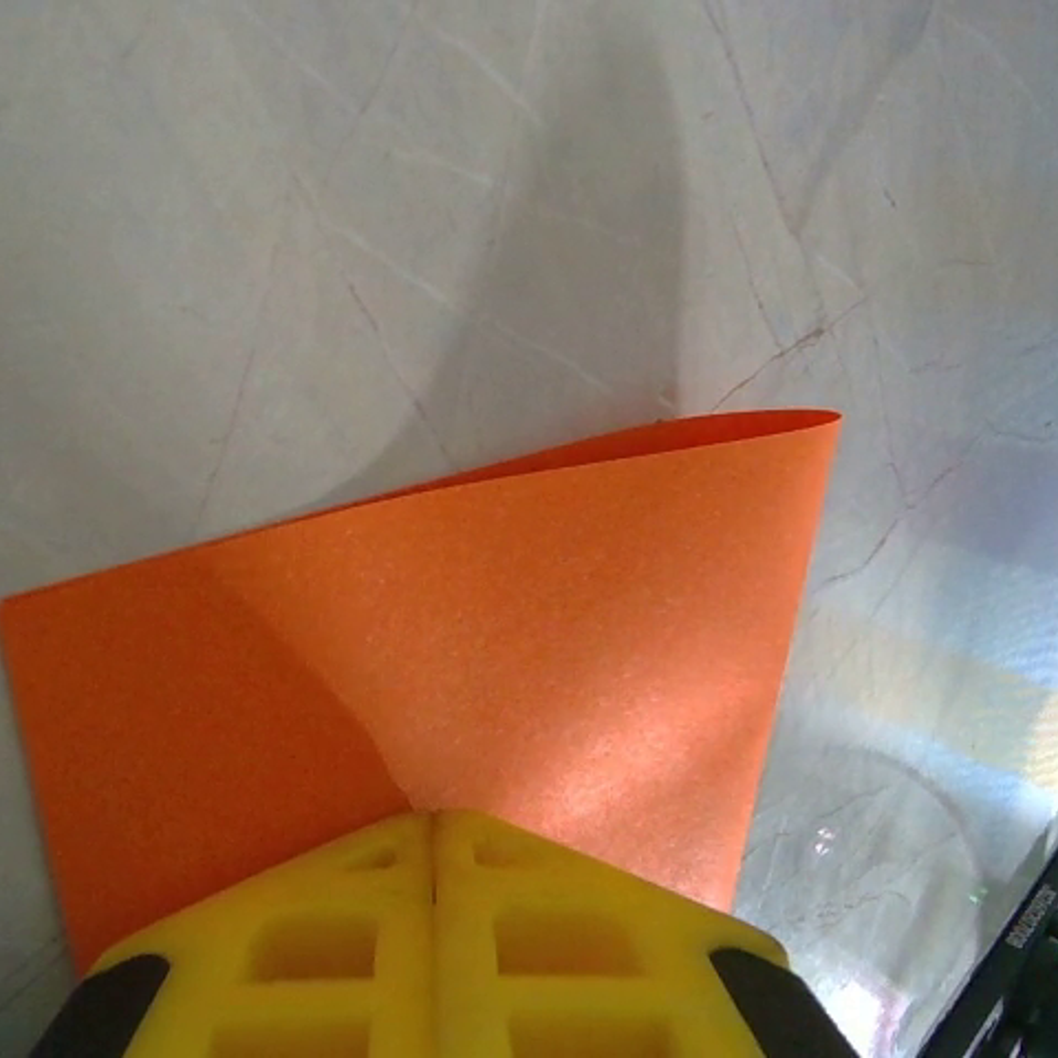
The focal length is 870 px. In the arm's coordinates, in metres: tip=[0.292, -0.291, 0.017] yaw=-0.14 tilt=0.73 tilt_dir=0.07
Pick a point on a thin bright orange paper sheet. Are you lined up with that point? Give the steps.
Thin bright orange paper sheet: pixel (481, 640)
Spot straight below the gripper: (422, 852)
Error right in the image ~ 0.006 m
Error up in the image ~ 0.025 m
Image right, in the arm's axes = (cos(yaw), sin(yaw)) = (cos(-0.14), sin(-0.14)) = (0.990, -0.140)
Image up, in the arm's axes = (-sin(yaw), cos(yaw)) = (0.140, 0.990)
Move = error right * image right + error up * image up = 0.006 * (0.990, -0.140) + 0.025 * (0.140, 0.990) = (0.009, 0.024) m
Goal = tip + move = (0.292, -0.291) + (0.009, 0.024) = (0.301, -0.267) m
Distance to move = sqrt(0.009**2 + 0.024**2) = 0.026 m
Lined up (within 0.02 m)? 0.026 >= 0.02, so no
